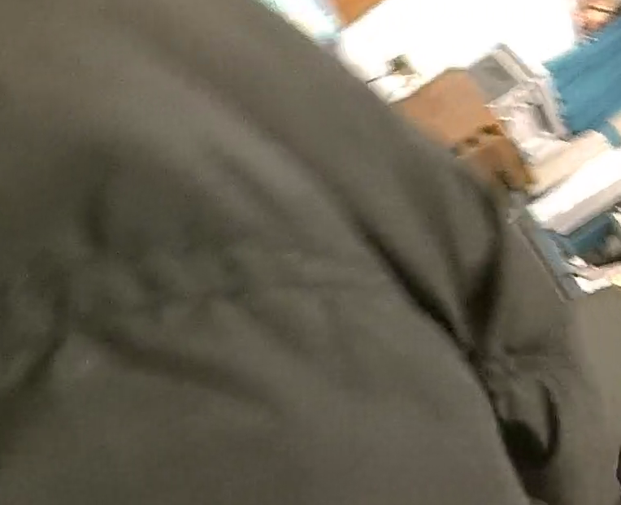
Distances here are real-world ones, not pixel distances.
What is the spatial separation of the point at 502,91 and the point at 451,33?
284 millimetres

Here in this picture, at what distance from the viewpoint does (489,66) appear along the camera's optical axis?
1.72m

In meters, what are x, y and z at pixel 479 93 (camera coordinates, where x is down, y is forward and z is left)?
(-0.583, 1.654, -0.582)

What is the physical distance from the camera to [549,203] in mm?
1962

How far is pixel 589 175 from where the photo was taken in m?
1.91

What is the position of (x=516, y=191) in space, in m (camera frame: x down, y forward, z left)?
(-0.241, 1.726, -0.748)

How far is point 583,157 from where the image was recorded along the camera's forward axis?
1917mm

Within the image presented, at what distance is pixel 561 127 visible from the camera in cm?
177.7

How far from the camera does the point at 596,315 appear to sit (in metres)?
0.99

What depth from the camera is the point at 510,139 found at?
156.2cm

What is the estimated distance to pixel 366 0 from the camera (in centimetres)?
142.8

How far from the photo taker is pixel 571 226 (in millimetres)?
1982

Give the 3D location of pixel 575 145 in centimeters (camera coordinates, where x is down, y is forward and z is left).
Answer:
(-49.8, 190.4, -111.0)
